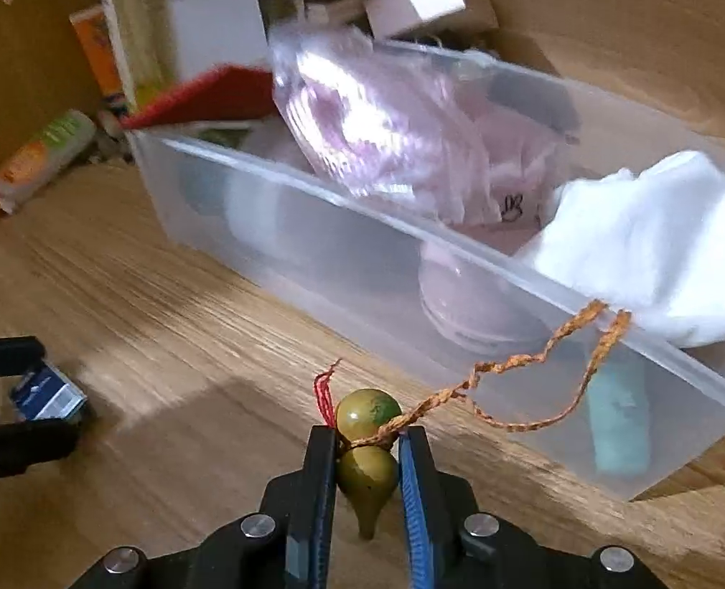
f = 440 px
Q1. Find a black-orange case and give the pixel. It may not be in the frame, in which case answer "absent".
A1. absent

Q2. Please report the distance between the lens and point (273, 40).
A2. 0.127 meters

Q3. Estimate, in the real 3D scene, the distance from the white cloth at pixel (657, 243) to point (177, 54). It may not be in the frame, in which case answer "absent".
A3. 0.375 meters

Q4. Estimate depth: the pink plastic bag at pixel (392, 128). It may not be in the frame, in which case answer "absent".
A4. 0.102 meters

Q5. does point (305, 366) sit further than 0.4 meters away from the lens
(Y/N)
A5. N

